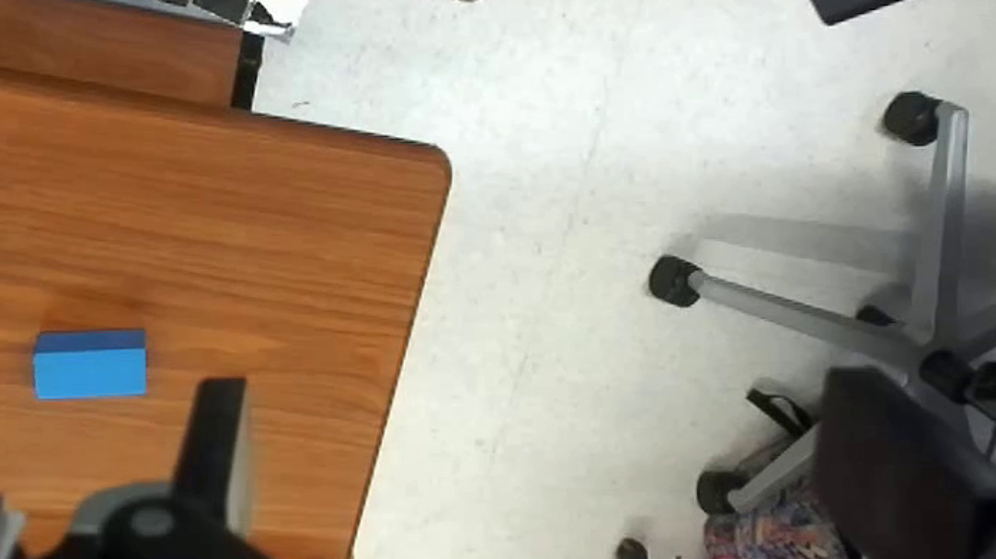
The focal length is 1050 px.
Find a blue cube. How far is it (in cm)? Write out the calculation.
Location: (90, 362)
Opposite edges: (33, 367), (146, 361)
Apparent span = sqrt((146 - 33)^2 + (367 - 361)^2) = 113 px
Real span: about 5.9 cm
Distance = focal length * real span / apparent span = 1050 * 5.9 / 113 = 54.8 cm
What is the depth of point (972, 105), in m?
1.446
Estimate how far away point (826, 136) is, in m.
1.432
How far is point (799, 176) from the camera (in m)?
1.450
